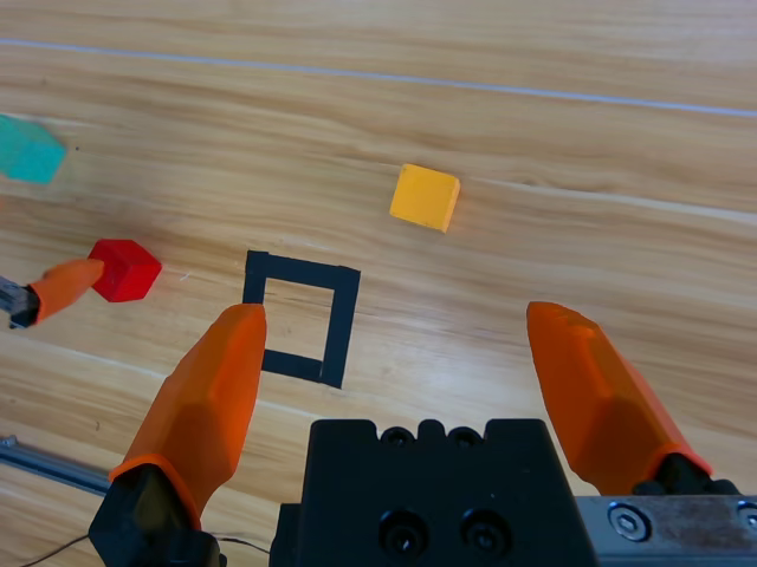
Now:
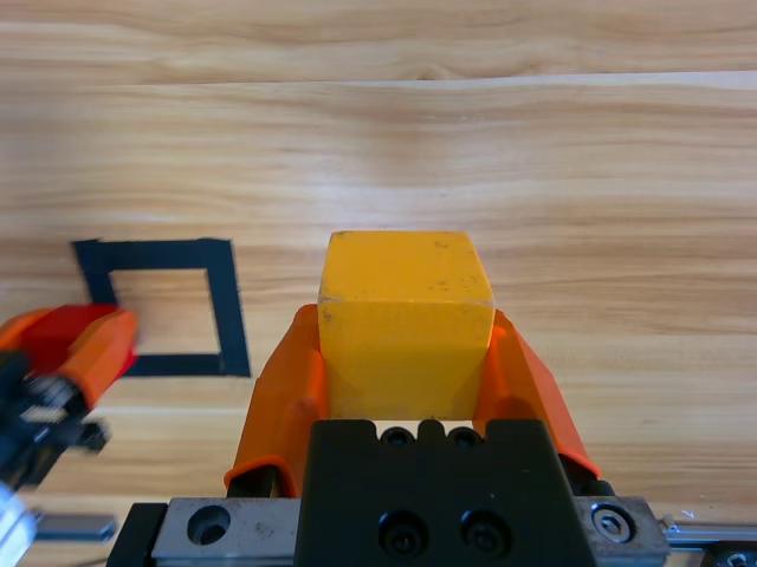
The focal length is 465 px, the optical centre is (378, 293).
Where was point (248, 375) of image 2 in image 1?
[339, 386]
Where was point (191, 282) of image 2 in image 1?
[320, 298]
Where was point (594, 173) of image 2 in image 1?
[650, 272]
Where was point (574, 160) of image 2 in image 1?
[634, 259]
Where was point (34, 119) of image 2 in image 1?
[261, 167]
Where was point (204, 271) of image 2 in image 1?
[332, 291]
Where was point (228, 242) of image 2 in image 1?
[359, 273]
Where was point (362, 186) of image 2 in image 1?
[468, 250]
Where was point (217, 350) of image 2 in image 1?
[320, 358]
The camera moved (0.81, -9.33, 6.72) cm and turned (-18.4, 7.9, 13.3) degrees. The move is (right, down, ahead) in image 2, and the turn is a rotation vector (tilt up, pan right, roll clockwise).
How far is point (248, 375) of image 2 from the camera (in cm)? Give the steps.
Match in image 1: (339, 386)
Lens distortion: small
With the camera's turn undone = (339, 386) rotated by (18.4, -7.9, -13.3) degrees = (280, 251)
Parallax in y = 251 − 375 = -124 px
Pixels from centre = 251 − 293 = -42 px
Depth = (focal length × move down − pixels from centre × move ahead) ÷ parallax = (465 × (-9.33) − (-42) × 6.72) ÷ (-124) = (-4338.45 − (-282.24)) ÷ (-124) = -4056.21 ÷ (-124) = 32.7 cm
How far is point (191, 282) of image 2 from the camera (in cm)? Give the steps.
Match in image 1: (320, 298)
Lens distortion: small
With the camera's turn undone = (320, 298) rotated by (18.4, -7.9, -13.3) degrees = (234, 166)
Parallax in y = 166 − 282 = -116 px
Pixels from centre = 166 − 293 = -127 px
Depth = (focal length × move down − pixels from centre × move ahead) ÷ parallax = (465 × (-9.33) − (-127) × 6.72) ÷ (-116) = (-4338.45 − (-853.44)) ÷ (-116) = -3485.01 ÷ (-116) = 30.0 cm
